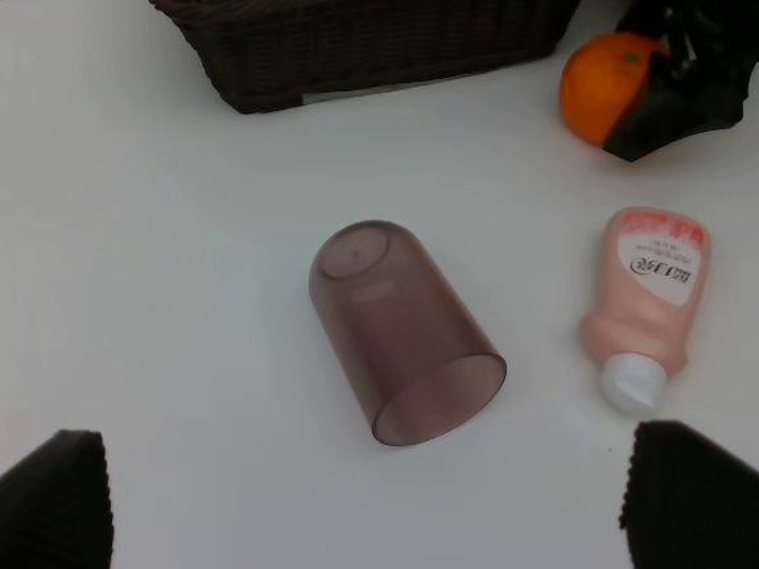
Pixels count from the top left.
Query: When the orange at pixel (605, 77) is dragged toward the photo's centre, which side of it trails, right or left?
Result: right
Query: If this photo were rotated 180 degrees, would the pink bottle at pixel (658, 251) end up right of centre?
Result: no
